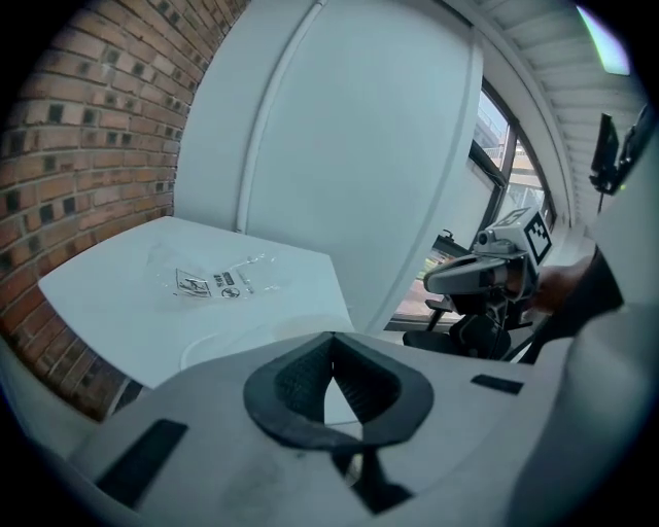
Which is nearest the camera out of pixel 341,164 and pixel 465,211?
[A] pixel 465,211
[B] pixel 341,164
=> [B]
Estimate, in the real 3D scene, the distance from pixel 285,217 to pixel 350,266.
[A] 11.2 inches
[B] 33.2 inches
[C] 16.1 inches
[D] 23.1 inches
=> [C]
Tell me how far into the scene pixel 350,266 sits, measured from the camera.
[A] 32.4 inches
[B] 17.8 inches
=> [A]
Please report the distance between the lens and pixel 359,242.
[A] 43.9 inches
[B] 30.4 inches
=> [B]
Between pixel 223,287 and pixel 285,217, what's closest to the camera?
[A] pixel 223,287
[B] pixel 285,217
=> [A]
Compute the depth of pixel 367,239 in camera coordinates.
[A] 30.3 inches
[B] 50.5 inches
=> [A]
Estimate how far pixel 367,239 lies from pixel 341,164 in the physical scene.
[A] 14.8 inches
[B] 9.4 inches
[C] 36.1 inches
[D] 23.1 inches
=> [A]
